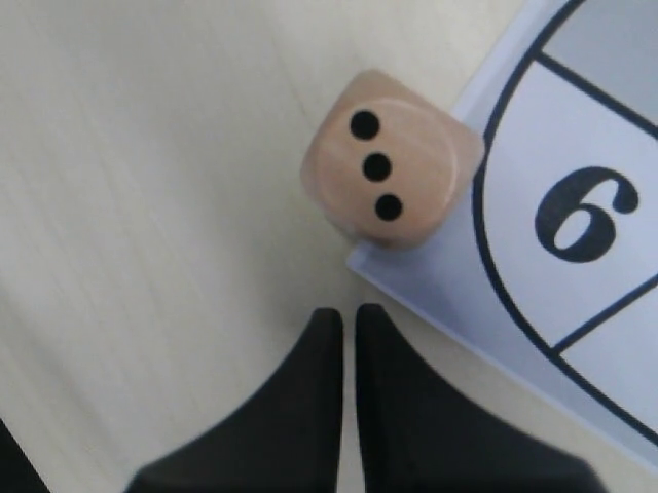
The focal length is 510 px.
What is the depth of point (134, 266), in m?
0.141
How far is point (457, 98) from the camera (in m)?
0.120
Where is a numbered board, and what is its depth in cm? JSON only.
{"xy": [576, 340], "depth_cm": 12.7}
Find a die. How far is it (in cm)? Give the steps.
Pixel: (393, 158)
Edge pixels: (322, 124), (450, 209)
Apparent span = sqrt((450 - 322)^2 + (209 - 124)^2) = 154 px
Real span ≈ 3.0 cm
Depth = focal length * real span / apparent span = 510 * 3.0 / 154 = 9.9 cm
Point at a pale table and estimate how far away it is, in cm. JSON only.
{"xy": [155, 154], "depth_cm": 13.3}
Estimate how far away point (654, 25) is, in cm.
11.1
